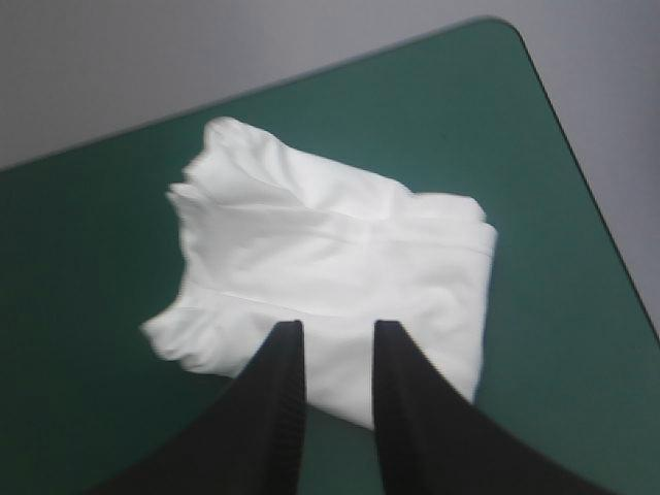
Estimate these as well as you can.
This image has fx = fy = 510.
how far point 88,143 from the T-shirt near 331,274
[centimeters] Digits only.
30.6

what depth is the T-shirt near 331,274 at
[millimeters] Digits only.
384

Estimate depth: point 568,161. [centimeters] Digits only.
40.7

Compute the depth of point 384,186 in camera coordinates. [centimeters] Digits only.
41.7

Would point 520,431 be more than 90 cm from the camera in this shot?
no

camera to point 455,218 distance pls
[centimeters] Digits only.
38.8

